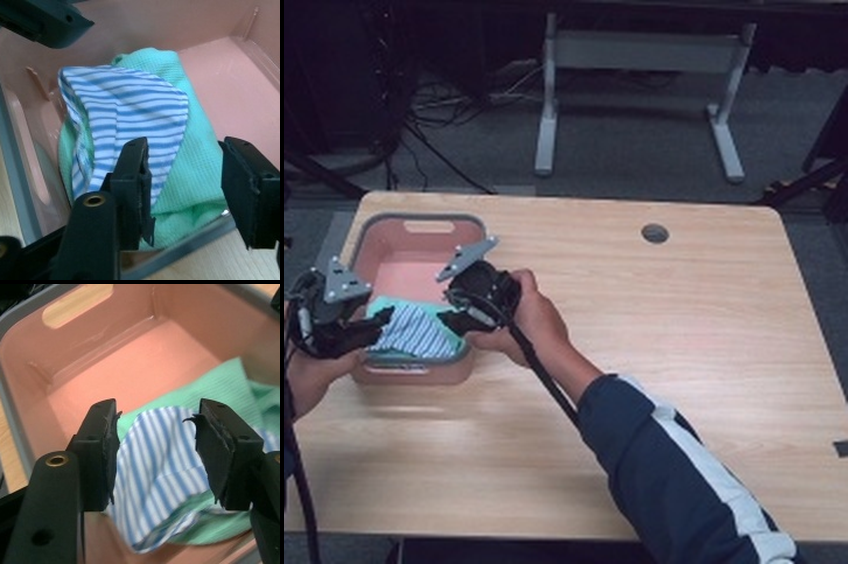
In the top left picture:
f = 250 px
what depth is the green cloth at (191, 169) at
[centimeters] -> 18.7
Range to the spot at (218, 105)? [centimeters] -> 24.6
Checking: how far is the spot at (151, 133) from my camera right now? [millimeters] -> 201
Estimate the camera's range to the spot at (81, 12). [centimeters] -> 20.2
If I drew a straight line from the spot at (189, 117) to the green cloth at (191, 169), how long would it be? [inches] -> 1.8
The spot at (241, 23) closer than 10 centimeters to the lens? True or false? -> False.
